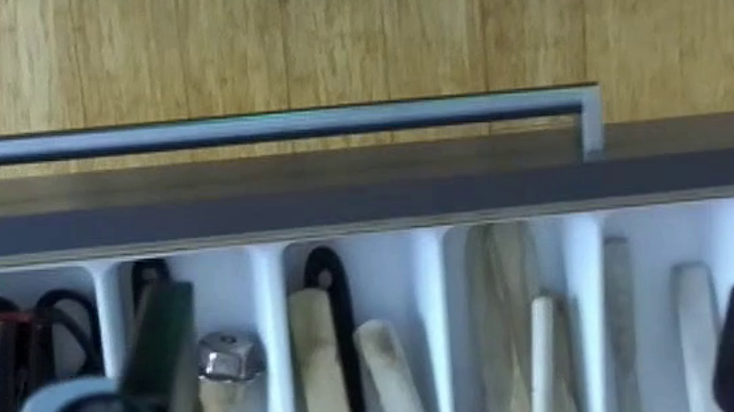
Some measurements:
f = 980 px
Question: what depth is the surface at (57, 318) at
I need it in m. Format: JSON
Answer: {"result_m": 0.54}

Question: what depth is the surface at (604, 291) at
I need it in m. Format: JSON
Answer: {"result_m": 0.60}

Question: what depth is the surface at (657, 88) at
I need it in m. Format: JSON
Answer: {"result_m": 1.43}

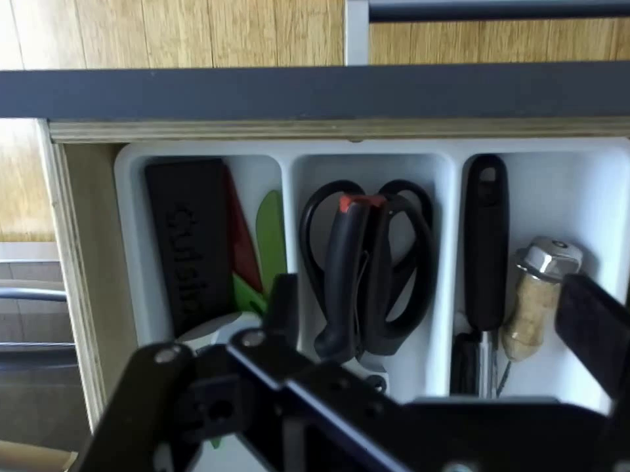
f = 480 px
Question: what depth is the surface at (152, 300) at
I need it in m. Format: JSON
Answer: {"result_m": 0.30}

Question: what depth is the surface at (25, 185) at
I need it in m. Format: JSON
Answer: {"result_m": 1.13}

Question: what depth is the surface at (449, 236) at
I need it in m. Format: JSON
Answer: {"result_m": 0.27}

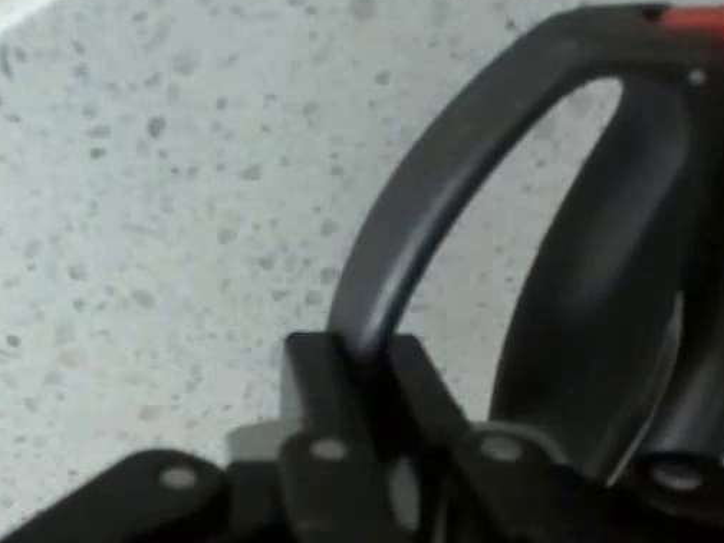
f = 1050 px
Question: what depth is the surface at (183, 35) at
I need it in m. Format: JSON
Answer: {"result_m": 0.17}

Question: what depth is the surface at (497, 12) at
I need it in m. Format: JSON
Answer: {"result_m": 0.19}

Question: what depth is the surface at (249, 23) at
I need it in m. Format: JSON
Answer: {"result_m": 0.18}

